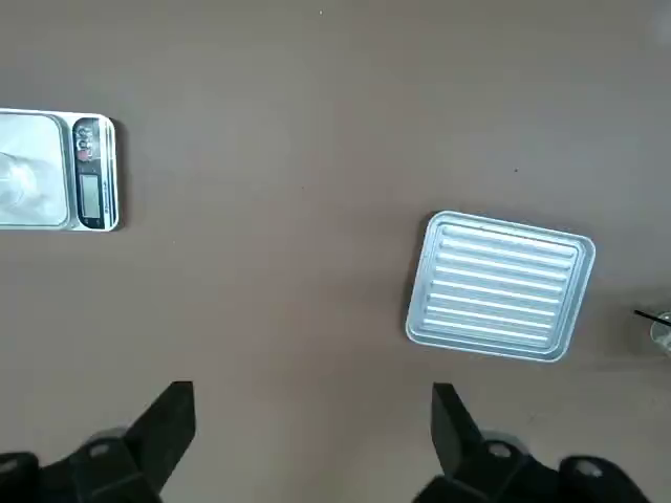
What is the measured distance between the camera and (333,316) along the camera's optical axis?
1.955ft

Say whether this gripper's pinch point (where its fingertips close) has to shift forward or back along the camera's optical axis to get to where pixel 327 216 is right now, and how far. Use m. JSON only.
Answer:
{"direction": "forward", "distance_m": 0.410}

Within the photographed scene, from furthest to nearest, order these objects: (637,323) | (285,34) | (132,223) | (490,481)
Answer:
(637,323), (132,223), (285,34), (490,481)

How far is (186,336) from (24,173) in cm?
29.2

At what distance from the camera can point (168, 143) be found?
0.53 meters

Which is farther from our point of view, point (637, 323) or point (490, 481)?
point (637, 323)

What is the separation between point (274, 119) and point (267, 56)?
0.08m

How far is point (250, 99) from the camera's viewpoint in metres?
0.53

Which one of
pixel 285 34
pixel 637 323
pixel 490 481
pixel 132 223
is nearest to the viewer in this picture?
pixel 490 481

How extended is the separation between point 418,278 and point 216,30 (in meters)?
0.42

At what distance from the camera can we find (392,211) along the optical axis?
0.57 metres

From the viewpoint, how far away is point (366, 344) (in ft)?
1.99

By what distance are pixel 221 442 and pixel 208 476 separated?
64mm

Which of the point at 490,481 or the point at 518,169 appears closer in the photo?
the point at 490,481

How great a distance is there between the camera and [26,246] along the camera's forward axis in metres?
0.55

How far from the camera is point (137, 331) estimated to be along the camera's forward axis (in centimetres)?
58.0

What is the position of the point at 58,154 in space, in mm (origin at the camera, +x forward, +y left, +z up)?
(501, 347, 128)

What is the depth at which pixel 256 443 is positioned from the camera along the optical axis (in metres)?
0.63

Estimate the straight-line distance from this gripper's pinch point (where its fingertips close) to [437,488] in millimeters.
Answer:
85

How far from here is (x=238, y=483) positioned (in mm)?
640

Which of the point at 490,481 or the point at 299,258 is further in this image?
the point at 299,258

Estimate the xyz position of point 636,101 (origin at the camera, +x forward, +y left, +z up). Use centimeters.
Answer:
(56.3, -41.8, 21.8)

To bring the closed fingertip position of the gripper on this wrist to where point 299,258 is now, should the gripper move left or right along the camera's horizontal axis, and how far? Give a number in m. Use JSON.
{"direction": "left", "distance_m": 0.045}

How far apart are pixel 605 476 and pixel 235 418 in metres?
0.61

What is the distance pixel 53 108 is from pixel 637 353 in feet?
3.01

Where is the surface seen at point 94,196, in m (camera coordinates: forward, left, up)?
(0.518, 0.311, 0.078)

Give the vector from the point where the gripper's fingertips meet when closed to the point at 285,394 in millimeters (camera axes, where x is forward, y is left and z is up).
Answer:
(459, 70, -157)
